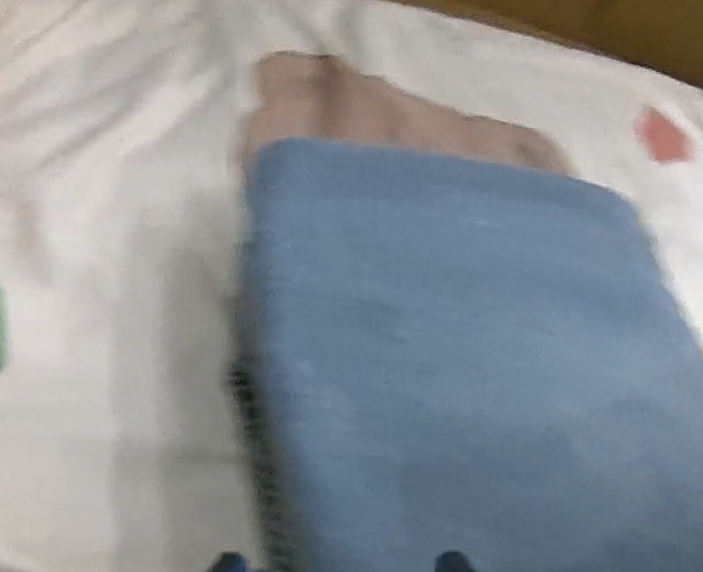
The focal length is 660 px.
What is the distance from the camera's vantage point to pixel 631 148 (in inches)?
17.96

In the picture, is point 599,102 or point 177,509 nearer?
point 177,509

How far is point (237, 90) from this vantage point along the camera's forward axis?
14.59 inches

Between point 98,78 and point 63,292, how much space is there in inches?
5.92

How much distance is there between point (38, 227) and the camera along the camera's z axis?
0.280 m

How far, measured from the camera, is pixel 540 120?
0.440 metres

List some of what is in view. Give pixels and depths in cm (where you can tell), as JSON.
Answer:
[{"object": "folded blue garment", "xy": [488, 356]}, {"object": "white bedsheet", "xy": [35, 143], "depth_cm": 31.0}]

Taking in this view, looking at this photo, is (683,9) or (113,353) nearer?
(113,353)

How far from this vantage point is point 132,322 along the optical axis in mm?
268

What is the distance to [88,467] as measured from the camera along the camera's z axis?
0.227 metres

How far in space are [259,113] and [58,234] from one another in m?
0.136

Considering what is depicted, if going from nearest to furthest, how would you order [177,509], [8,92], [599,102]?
[177,509]
[8,92]
[599,102]

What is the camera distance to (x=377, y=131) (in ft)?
1.244

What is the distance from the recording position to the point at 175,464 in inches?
9.39

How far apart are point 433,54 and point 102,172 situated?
253 mm

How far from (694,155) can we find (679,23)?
0.508 ft

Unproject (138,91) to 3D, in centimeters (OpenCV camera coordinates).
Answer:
(-11.8, -11.3, 35.0)

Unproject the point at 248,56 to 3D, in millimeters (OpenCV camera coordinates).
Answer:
(-62, -145, 393)
